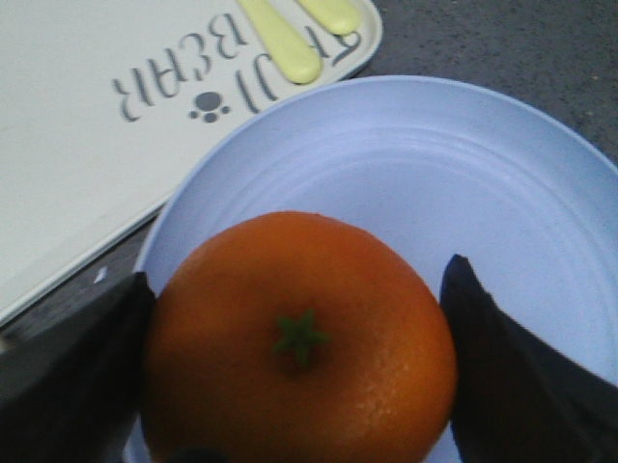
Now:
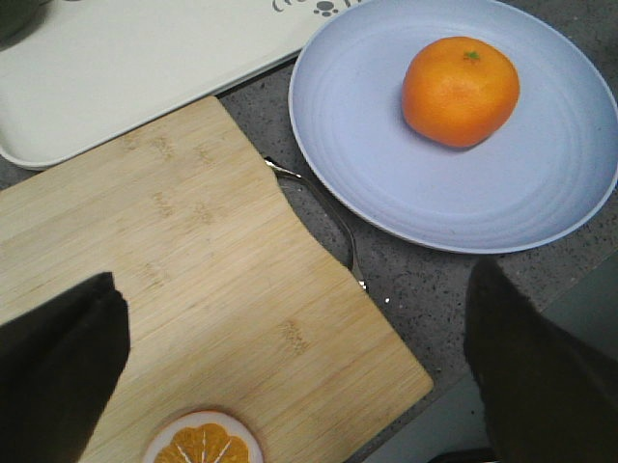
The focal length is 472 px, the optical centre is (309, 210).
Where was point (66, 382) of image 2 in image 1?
on the gripper
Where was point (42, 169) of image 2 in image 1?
out of view
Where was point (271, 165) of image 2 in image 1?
out of view
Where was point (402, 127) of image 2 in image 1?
hidden
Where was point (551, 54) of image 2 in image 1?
[571, 175]
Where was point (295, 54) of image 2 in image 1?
[156, 209]
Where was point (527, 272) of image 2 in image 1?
out of view
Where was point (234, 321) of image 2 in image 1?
out of view
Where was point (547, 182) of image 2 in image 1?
hidden
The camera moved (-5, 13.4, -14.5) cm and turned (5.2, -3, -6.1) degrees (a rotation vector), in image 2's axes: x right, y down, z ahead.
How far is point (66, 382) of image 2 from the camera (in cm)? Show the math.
Match in image 1: it moves with the camera, so can't triangulate
Estimated depth ≈ 7.8 cm
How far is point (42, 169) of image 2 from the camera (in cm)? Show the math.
Match in image 1: out of view, so can't triangulate
Estimated depth ≈ 30.9 cm
